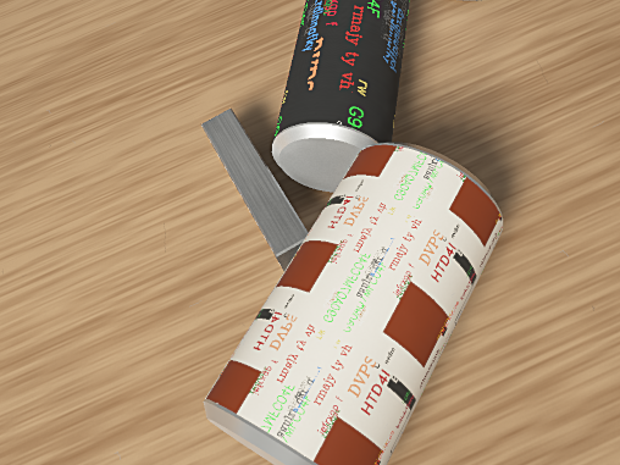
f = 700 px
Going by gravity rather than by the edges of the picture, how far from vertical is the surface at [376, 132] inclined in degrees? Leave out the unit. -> 31
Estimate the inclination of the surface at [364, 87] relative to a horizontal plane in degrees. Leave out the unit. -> 37
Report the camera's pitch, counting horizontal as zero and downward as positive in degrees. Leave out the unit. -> 60
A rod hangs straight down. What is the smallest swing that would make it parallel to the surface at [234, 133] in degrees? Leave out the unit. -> 90
